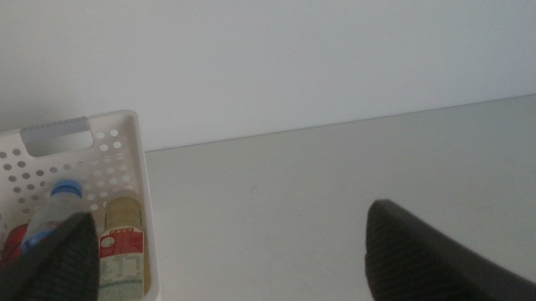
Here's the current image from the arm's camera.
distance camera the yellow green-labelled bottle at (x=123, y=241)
approx. 43.4 cm
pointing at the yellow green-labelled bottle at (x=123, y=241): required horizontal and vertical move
left by 10.0 cm / down by 19.6 cm
